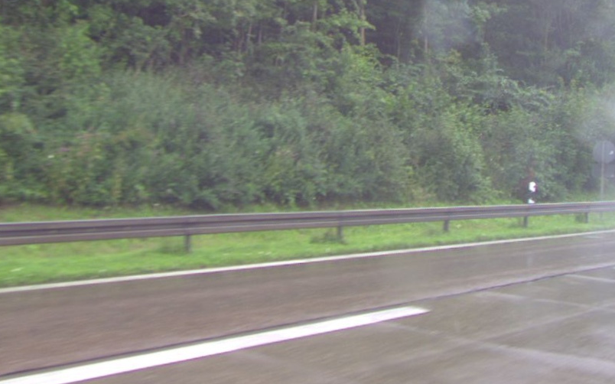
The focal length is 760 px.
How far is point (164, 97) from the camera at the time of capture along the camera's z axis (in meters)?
22.4

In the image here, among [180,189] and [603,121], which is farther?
[603,121]

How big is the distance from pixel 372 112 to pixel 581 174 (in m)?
11.8

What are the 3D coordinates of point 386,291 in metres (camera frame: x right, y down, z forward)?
(0.96, 1.21, 9.91)

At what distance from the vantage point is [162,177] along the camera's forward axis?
18.3 meters

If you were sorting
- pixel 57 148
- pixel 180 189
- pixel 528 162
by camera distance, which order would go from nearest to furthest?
1. pixel 57 148
2. pixel 180 189
3. pixel 528 162

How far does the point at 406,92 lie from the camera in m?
28.0

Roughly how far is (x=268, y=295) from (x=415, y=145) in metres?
18.9

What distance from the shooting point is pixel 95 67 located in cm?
2299

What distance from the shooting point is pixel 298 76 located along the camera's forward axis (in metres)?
26.4

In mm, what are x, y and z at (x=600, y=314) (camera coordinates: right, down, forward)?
(3120, 1277, 8934)

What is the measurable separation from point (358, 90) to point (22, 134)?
14.3 metres

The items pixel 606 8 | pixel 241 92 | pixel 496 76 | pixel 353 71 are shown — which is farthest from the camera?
pixel 606 8

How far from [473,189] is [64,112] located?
54.6ft

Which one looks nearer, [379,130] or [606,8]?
[379,130]

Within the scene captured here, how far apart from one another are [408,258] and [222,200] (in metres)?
6.91

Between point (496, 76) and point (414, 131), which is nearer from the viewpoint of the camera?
point (414, 131)

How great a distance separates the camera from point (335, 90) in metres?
26.7

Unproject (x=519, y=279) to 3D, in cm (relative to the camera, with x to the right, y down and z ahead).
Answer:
(292, 118, 1139)

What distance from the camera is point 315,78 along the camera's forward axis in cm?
2891

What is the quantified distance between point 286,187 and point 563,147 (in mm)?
16071

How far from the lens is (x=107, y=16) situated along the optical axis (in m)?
23.9

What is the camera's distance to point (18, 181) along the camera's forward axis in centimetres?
1554
